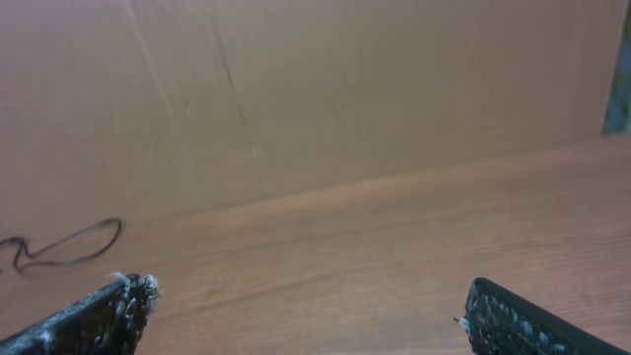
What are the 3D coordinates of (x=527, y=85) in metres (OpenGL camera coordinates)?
(0.388, 0.164, -0.571)

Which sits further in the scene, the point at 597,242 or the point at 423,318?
the point at 597,242

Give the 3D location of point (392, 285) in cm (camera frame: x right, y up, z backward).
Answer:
(10.0, -13.6, -39.8)

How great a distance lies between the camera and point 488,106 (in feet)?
1.939

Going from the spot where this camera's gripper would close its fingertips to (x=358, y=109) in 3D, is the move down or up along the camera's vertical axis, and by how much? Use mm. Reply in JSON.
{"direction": "up", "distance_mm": 160}

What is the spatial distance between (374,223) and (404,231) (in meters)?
0.054

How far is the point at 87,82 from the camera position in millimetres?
598

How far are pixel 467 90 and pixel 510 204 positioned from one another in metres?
0.222

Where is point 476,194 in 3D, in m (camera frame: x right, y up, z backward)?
(0.270, -0.031, -0.525)

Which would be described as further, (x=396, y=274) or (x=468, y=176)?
(x=468, y=176)

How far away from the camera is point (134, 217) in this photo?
0.729 m

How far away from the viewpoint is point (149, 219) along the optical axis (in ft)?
2.389

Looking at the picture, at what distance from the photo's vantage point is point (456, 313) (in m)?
0.344

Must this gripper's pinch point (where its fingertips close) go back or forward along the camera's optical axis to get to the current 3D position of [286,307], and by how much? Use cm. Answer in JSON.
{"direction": "forward", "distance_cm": 31.2}

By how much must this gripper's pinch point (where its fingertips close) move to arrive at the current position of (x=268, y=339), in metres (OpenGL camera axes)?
(-0.051, -0.154, -0.274)

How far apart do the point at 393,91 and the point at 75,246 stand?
742 mm

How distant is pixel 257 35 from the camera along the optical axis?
0.552 m

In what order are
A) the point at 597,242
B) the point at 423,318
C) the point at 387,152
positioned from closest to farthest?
the point at 423,318
the point at 597,242
the point at 387,152

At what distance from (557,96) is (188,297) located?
715 millimetres

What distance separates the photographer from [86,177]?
2.259 feet

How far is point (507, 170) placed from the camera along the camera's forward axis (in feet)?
1.870

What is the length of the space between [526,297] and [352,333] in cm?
19.2

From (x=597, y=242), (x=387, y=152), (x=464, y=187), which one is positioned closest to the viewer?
(x=597, y=242)

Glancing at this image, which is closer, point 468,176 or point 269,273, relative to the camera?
point 269,273

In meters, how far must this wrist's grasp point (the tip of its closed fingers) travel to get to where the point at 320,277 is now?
0.360

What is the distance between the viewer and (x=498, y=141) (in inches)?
24.41

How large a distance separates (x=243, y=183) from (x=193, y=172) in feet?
0.347
